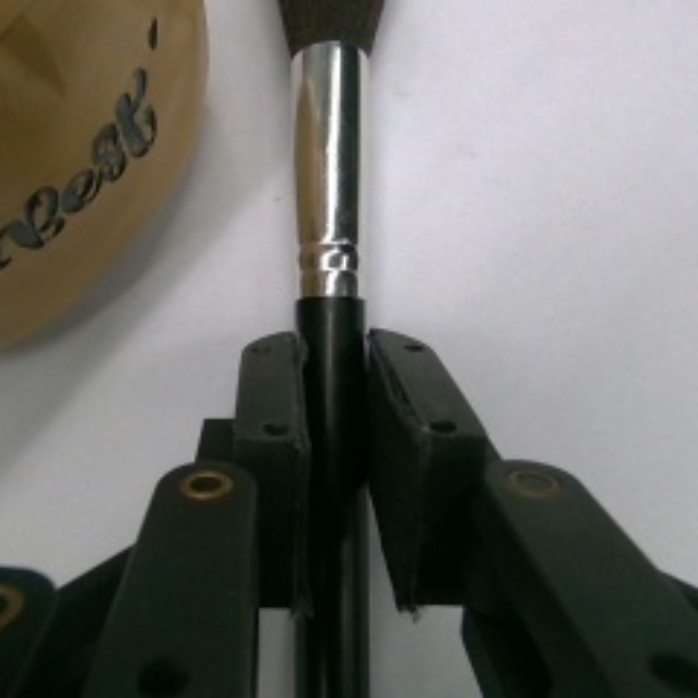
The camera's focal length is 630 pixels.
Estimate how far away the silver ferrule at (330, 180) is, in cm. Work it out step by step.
Physical size: about 4.0 cm
Edges: (330, 45), (330, 295)
Size in the image = 295 - 45 = 250 px
Depth = focal length * physical size / size in the image = 630 * 4.0 / 250 = 10.1 cm
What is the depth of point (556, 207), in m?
0.116
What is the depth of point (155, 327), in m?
0.115
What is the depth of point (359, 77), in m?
0.099
